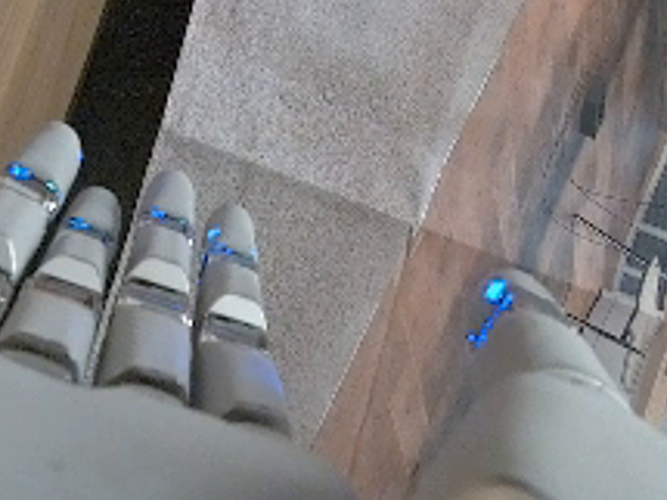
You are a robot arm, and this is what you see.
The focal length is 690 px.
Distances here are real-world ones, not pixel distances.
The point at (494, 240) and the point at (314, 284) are 13.7 centimetres apart.
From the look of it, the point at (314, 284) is 48.9 centimetres from the camera.
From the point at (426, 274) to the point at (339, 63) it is 15.3 centimetres.
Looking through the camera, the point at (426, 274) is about 50.5 centimetres away.
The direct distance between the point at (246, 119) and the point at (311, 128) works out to 4.7 centimetres.
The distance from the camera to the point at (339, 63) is 48.7 centimetres.
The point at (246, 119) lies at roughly 47.4 centimetres from the camera.
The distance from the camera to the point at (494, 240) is 51.6 centimetres.
